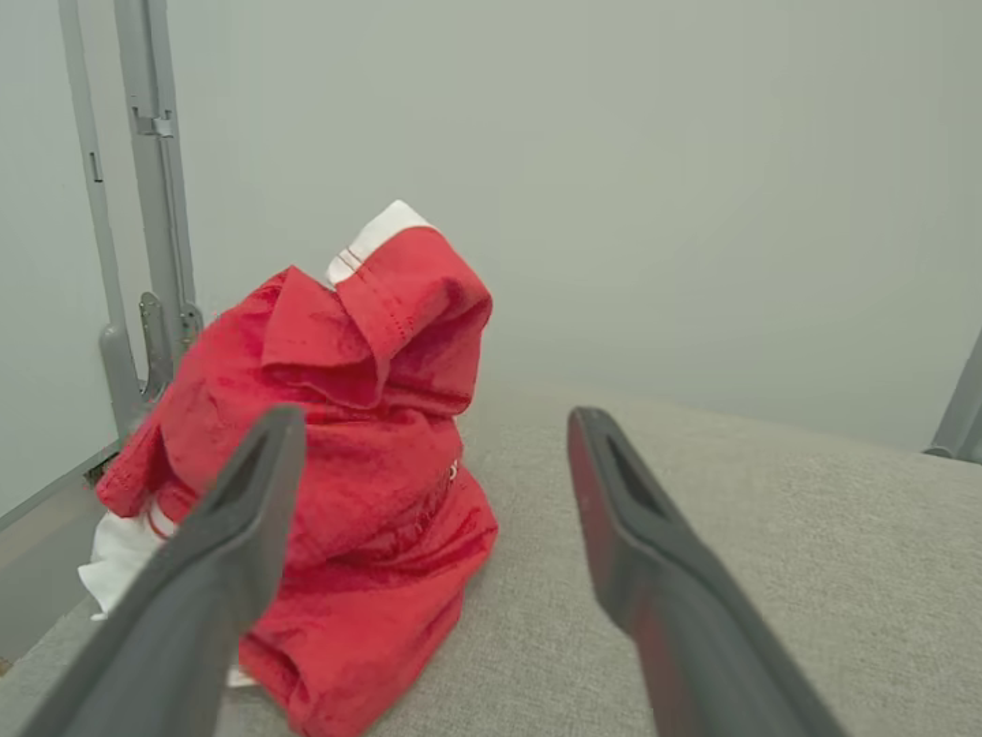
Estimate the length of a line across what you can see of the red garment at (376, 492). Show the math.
True size ≈ 15.6 cm
Edge pixels: (226, 313), (462, 594)
Apparent size = √((462 - 226)² + (594 - 313)²) = 367 px
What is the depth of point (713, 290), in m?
0.722
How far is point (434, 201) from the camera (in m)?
0.787
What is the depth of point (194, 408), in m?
0.258
